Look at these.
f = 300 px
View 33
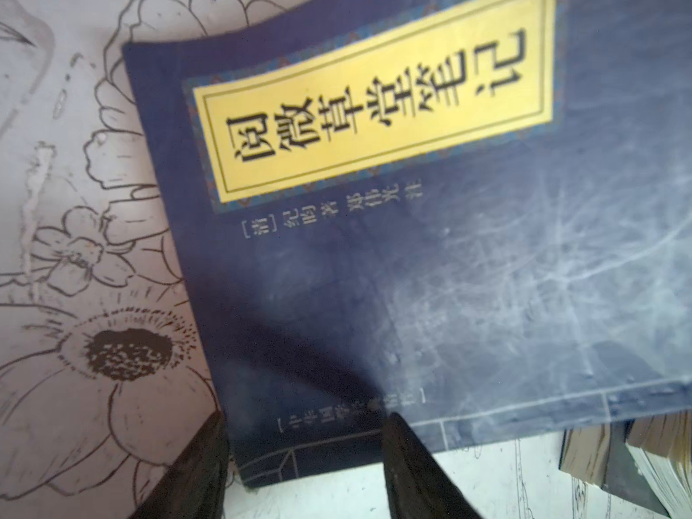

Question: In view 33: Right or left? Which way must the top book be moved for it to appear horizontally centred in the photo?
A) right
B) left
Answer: B) left

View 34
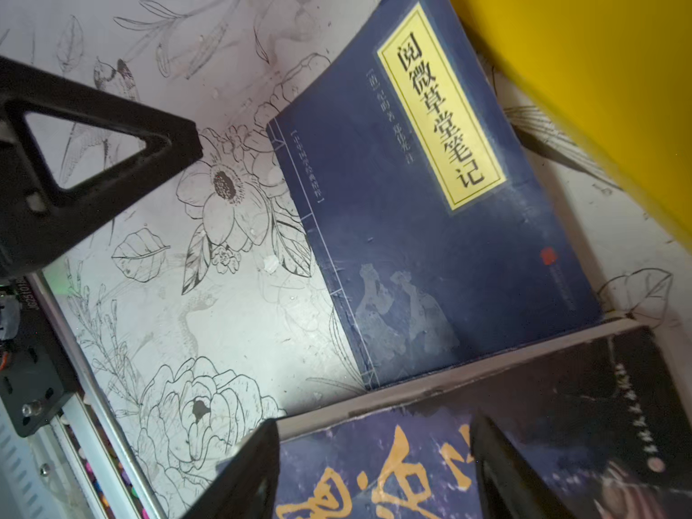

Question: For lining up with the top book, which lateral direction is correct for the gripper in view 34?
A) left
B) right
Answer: B) right

